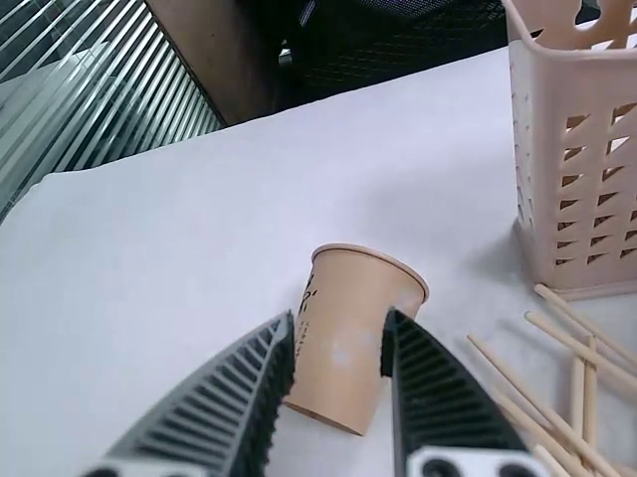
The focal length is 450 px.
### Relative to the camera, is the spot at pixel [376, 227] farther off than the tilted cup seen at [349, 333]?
yes

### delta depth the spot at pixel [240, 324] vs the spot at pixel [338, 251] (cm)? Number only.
8.5

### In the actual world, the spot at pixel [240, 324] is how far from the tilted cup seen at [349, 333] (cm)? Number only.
13.0

